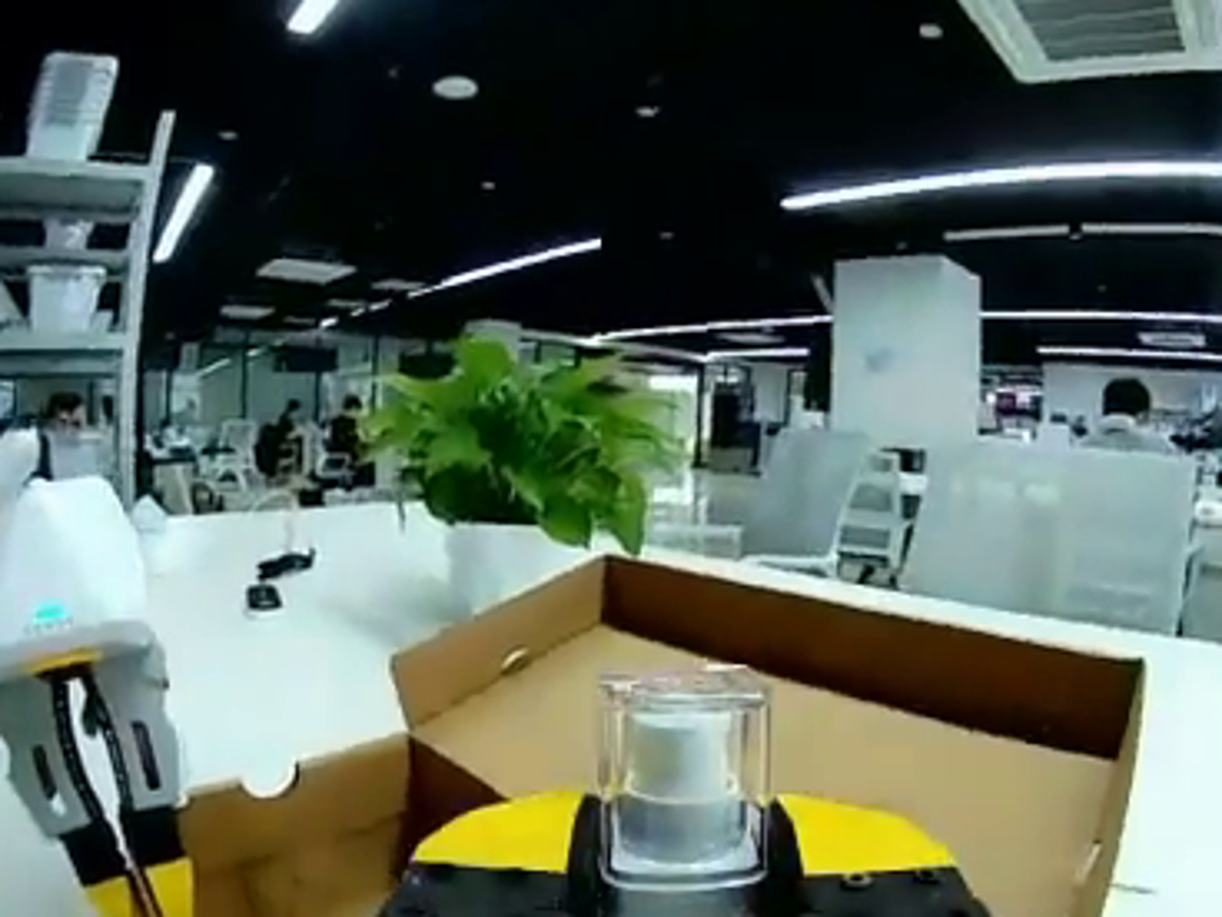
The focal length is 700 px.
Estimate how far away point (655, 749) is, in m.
0.098
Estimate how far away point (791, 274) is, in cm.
503.4
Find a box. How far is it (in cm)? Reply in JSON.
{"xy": [1004, 739], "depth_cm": 25.7}
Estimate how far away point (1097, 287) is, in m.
4.535
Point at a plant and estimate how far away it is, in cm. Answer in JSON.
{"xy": [509, 440], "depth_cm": 73.6}
